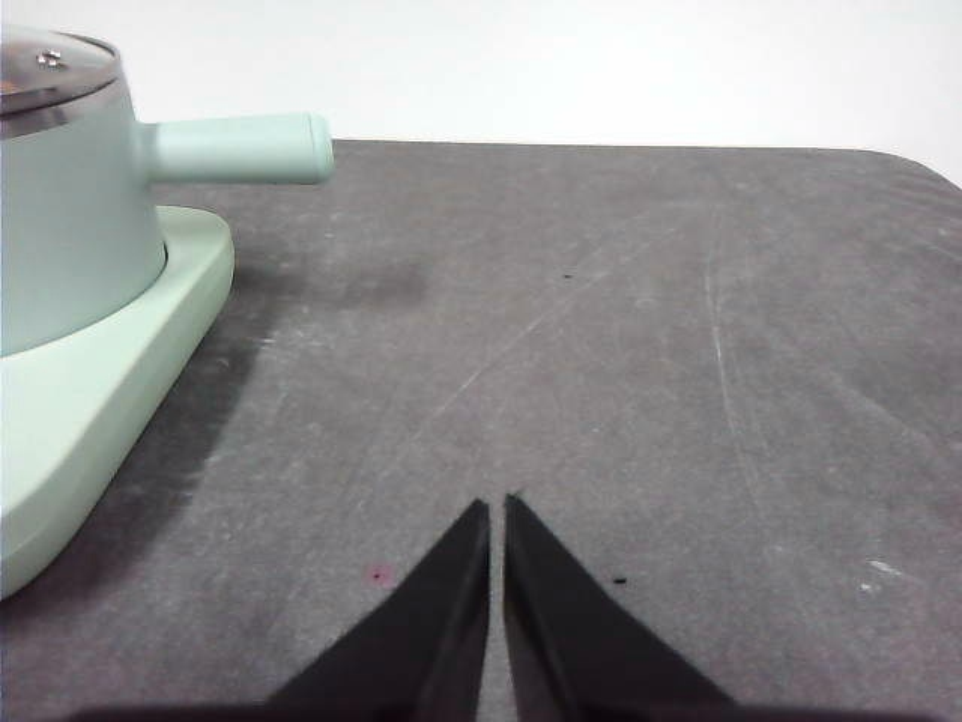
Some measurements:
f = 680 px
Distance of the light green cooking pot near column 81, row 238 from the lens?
Roughly 26.8 cm

